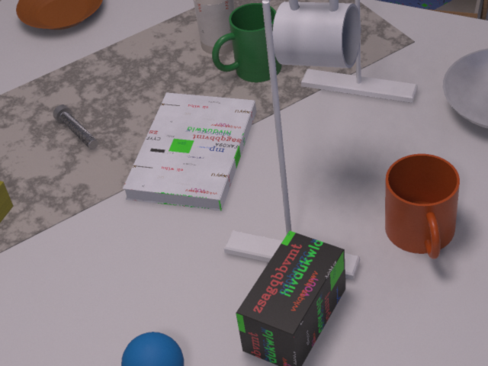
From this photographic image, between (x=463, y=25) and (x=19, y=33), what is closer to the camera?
(x=463, y=25)

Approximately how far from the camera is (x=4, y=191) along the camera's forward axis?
3.883 feet

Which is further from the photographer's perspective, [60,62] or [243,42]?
[60,62]

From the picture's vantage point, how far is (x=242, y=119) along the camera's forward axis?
4.102 feet

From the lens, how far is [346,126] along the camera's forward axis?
1253 mm

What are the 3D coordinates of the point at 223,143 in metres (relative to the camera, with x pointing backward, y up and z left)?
(-1.221, 0.052, 0.027)

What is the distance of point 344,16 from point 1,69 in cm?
65.3

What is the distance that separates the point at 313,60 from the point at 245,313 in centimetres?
28.3

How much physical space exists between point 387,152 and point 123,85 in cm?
40.8

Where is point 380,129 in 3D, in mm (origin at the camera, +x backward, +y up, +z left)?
(-1243, 72, -183)

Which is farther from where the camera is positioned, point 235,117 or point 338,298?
point 235,117

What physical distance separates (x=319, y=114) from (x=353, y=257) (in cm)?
27.0

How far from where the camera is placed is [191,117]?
1264 mm

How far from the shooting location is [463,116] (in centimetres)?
119.9

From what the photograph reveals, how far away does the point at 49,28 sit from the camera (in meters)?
1.442

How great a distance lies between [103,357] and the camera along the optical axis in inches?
40.61

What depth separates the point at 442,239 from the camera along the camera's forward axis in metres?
1.078
